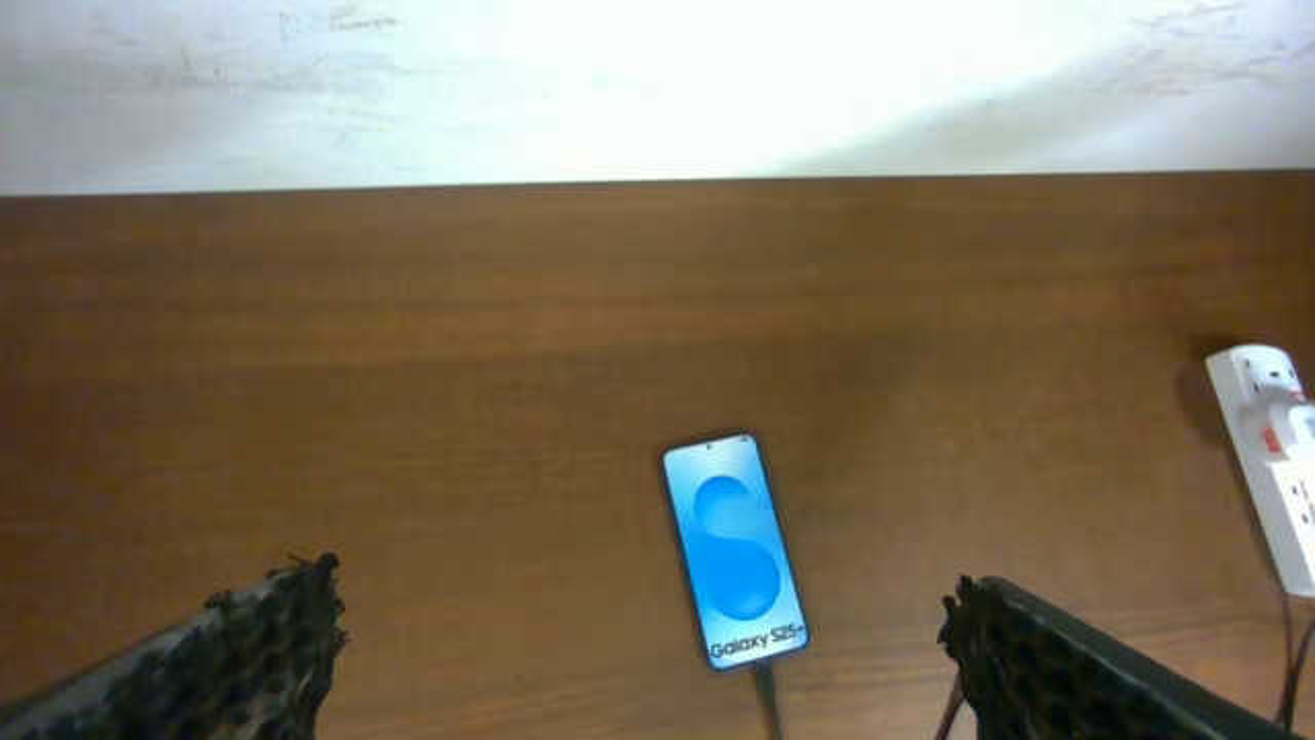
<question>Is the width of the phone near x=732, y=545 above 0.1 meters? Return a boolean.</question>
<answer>False</answer>
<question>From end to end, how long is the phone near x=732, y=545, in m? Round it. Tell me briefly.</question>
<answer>0.16 meters.</answer>
